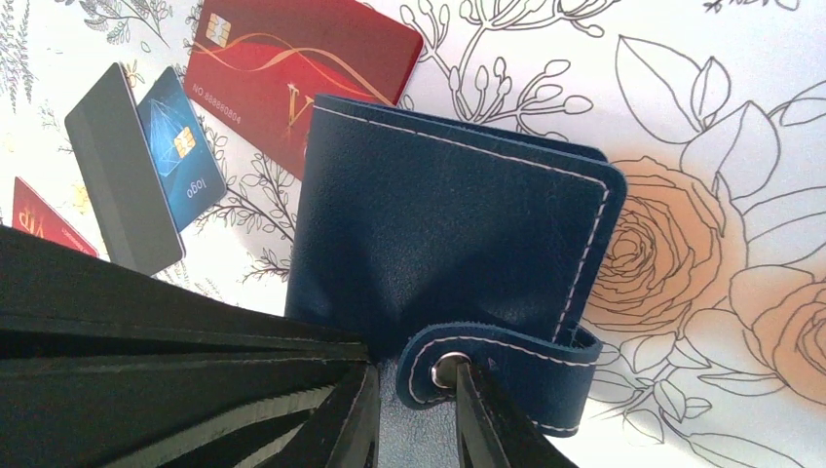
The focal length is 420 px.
which way should the gripper go, right or left, to give the red card seen at [282, 51] more room? right
Moving the wallet horizontally to reach the red card seen at [282, 51]: right or left? left
Is it at most 0.07 m in a straight line from the gripper's fingertips to the blue card seen at [187, 170]? Return a boolean. false
Horizontally, relative to the little silver snap, is the red card seen at [282, 51] left or right in the picture? left
